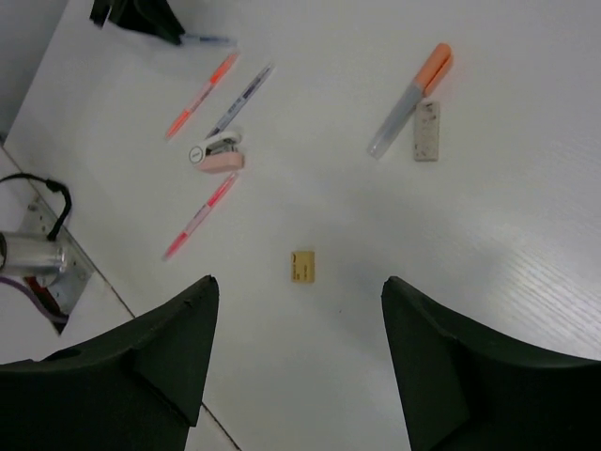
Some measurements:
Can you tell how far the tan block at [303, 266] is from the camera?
The camera is 38.1 centimeters from the tan block at [303, 266].

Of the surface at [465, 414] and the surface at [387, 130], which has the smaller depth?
I'd say the surface at [465, 414].

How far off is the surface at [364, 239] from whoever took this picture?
Roughly 36.7 centimeters.

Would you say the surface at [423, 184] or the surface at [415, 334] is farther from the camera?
Farther: the surface at [423, 184]

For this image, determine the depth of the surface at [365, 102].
37.8 centimeters from the camera.

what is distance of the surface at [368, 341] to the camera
Its depth is about 35.7 centimeters.

